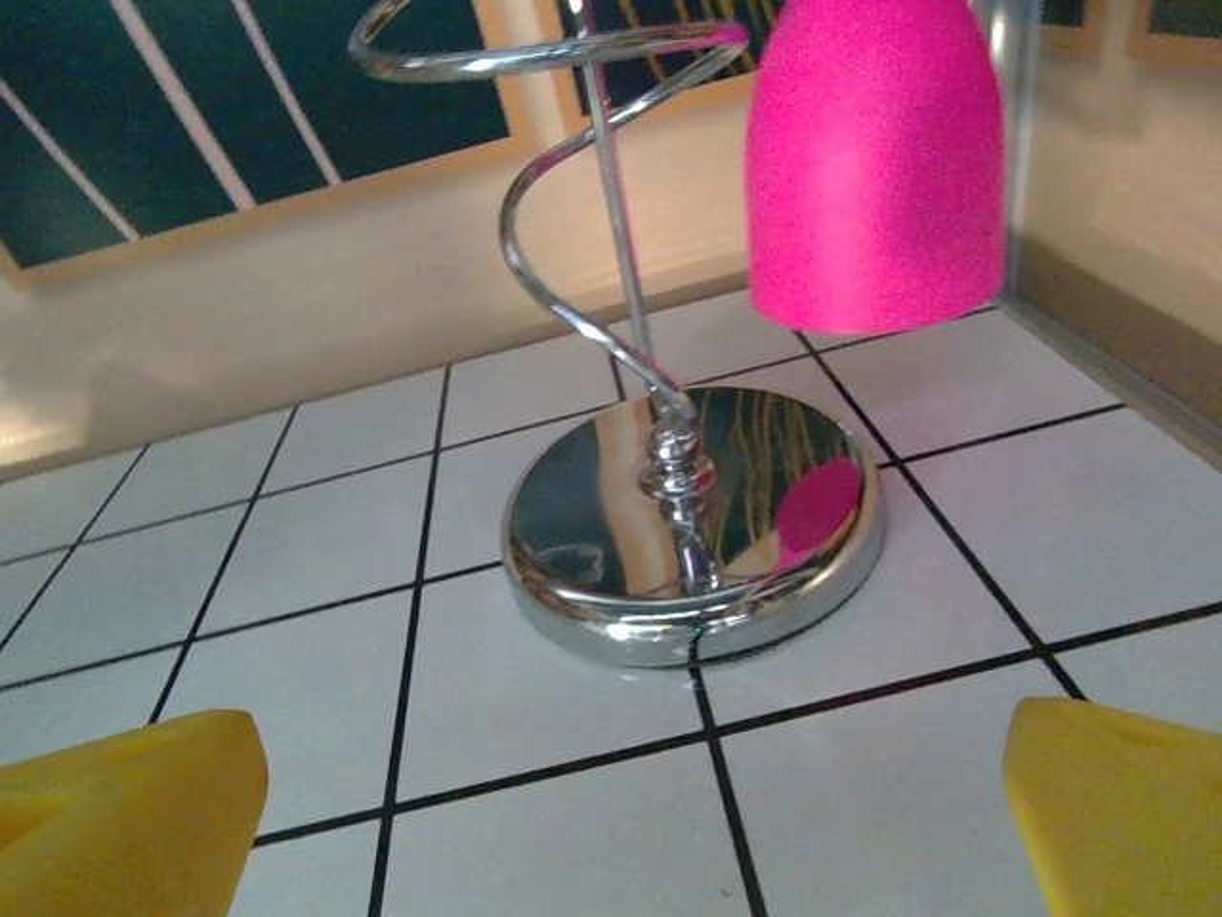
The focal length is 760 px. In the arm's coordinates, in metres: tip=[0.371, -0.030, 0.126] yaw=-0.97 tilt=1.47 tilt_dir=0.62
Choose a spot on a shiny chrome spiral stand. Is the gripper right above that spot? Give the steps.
Shiny chrome spiral stand: pixel (692, 516)
Spot straight below the gripper: below the image
Gap right in the image ≈ 0.008 m
Gap up in the image ≈ 0.163 m
Image right, in the arm's axes = (cos(yaw), sin(yaw)) = (cos(-0.97), sin(-0.97)) = (0.565, -0.825)
Image up, in the arm's axes = (-sin(yaw), cos(yaw)) = (0.825, 0.565)
Move = gap right · image right + gap up · image up = 0.008 · (0.565, -0.825) + 0.163 · (0.825, 0.565) = (0.139, 0.085) m
New position = tip + move = (0.371, -0.030) + (0.139, 0.085) = (0.510, 0.055) m
Distance to move = √(0.139² + 0.085²) = 0.163 m
Lined up (within 0.02 m)? 0.163 ≥ 0.02, so no
